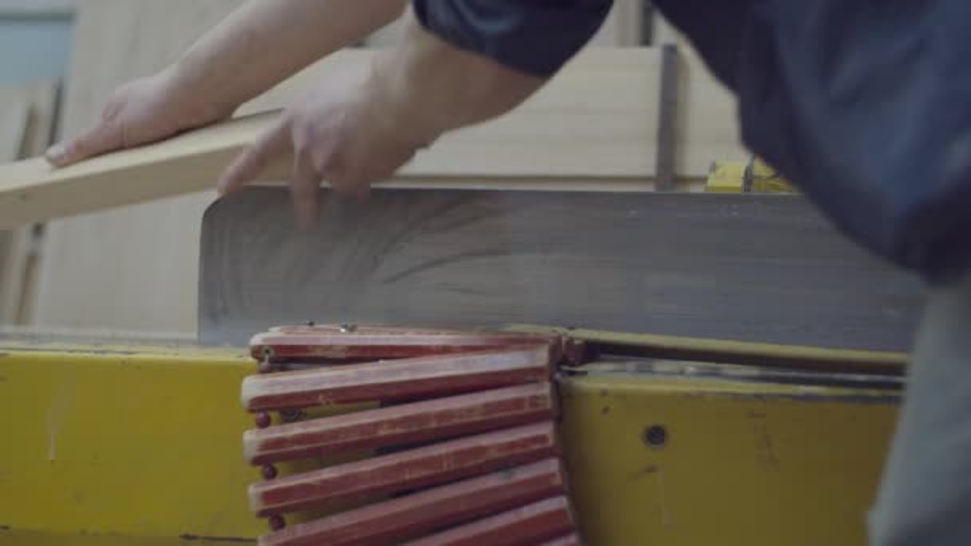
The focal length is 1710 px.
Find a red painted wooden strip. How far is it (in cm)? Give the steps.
Position in the image: (406, 468)
Opposite edges: (249, 503), (553, 439)
Span in pixels = √((553 - 249)² + (503 - 439)²) = 311 px
Actual span ≈ 25.0 cm
Depth = focal length × actual span / span in pixels = 1710 × 25.0 / 311 = 137.5 cm
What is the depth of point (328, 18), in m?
1.670
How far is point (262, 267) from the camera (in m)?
1.615
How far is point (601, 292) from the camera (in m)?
1.536
